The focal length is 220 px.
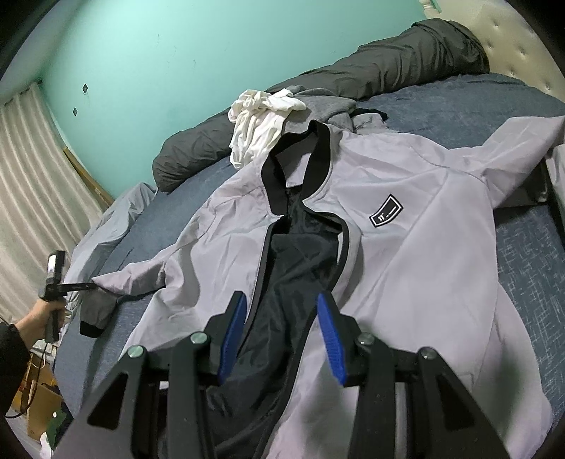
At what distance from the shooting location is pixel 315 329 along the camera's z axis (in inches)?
7.32

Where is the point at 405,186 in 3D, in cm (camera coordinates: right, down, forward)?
(14.6, -6.4, 21.9)

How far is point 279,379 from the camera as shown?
168 millimetres

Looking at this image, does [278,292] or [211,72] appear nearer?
[278,292]

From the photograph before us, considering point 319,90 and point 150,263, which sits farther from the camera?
point 319,90

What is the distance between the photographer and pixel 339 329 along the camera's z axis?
85mm

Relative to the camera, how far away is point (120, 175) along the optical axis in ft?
4.608

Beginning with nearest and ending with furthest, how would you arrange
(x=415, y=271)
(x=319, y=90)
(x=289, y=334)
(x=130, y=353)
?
(x=130, y=353) < (x=415, y=271) < (x=289, y=334) < (x=319, y=90)

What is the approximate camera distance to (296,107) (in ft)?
1.342

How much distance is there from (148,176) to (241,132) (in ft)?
4.296

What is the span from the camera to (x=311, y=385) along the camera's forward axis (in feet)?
0.459

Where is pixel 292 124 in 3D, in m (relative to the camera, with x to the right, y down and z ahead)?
(0.026, -0.258, 0.434)

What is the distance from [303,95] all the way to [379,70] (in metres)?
0.421

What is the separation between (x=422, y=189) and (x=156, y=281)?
1.449ft

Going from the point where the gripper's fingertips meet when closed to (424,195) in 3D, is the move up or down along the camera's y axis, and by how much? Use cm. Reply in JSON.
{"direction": "up", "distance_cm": 8.5}

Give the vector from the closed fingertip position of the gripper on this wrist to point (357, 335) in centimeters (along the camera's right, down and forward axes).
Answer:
(3.1, 0.4, -4.8)

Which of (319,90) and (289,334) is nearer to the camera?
(289,334)

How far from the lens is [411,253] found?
15.1cm

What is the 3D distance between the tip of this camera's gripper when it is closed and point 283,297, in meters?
0.107

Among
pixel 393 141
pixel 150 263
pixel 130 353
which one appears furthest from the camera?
pixel 150 263

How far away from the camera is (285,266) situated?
0.855ft

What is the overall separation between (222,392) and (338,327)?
15.1 centimetres

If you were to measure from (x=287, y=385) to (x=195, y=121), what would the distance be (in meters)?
1.365

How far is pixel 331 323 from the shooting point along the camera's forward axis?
0.300ft

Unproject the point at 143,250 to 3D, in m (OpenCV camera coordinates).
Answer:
(-0.480, 0.036, 0.648)

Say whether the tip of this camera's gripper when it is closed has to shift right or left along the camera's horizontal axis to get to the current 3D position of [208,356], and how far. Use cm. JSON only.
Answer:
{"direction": "left", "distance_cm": 2.9}

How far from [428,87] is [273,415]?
3.189 ft
